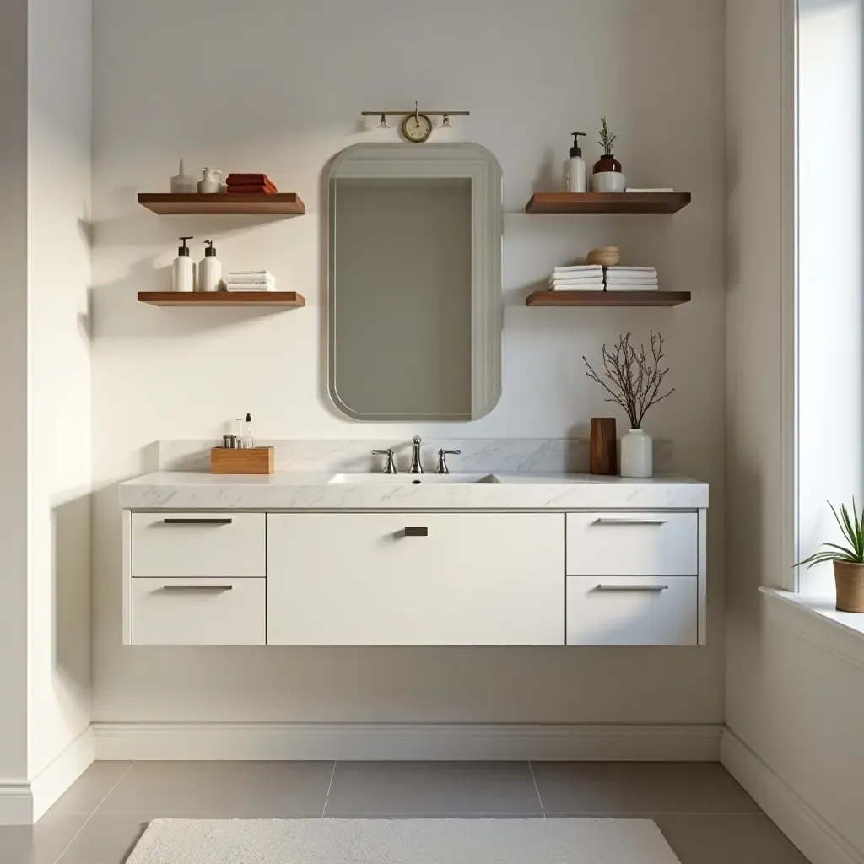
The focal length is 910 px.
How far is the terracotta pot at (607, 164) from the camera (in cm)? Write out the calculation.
Edge pixels: (593, 167), (621, 165)
Actual span ≈ 9.4 cm
Apparent span = √((621 - 593)² + (167 - 165)²) = 28 px
Depth = focal length · actual span / apparent span = 910 · 9.4 / 28 = 305.5 cm
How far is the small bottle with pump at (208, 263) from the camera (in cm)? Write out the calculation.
Edge pixels: (208, 240), (208, 292)
Actual span ≈ 17.4 cm
Apparent span = 292 - 240 = 52 px
Depth = focal length · actual span / apparent span = 910 · 17.4 / 52 = 304.5 cm
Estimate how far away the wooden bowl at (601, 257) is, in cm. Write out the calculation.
Edge pixels: (586, 256), (620, 256)
Actual span ≈ 11.1 cm
Apparent span = 620 - 586 = 34 px
Depth = focal length · actual span / apparent span = 910 · 11.1 / 34 = 297.1 cm
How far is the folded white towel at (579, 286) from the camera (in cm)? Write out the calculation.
Edge pixels: (549, 286), (604, 286)
Actual span ≈ 17.8 cm
Apparent span = 604 - 549 = 55 px
Depth = focal length · actual span / apparent span = 910 · 17.8 / 55 = 294.5 cm
